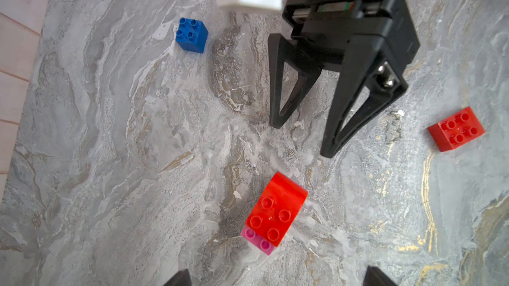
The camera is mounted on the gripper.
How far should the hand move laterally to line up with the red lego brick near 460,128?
right: 20 cm
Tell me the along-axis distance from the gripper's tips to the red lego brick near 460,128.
15 cm
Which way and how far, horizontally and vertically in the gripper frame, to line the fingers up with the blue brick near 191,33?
left: 12 cm and up: 12 cm
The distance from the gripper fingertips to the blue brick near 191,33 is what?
30 cm
